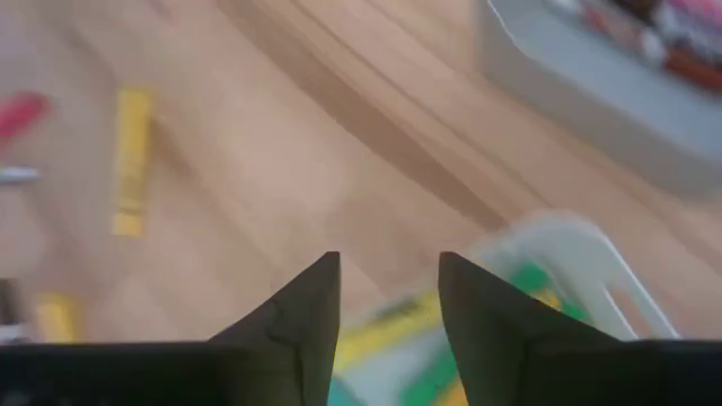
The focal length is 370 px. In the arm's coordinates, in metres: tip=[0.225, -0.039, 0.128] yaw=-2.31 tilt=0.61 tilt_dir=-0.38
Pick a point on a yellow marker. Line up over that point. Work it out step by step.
Yellow marker: at (133, 99)
Going straight down, the gripper lands at: (425, 275)
Gap right in the image ≈ -0.259 m
Gap up in the image ≈ 0.161 m
Image right, in the arm's axes = (cos(yaw), sin(yaw)) = (cos(-2.31), sin(-2.31)) = (-0.674, -0.739)
Image up, in the arm's axes = (-sin(yaw), cos(yaw)) = (0.739, -0.674)
Move = gap right × image right + gap up × image up = -0.259 × (-0.674, -0.739) + 0.161 × (0.739, -0.674) = (0.294, 0.083) m
Target = tip + move = (0.225, -0.039) + (0.294, 0.083) = (0.519, 0.044) m
Distance to move = √(0.294² + 0.083²) = 0.305 m
Already lined up (within 0.02 m)? 0.305 ≥ 0.02, so no
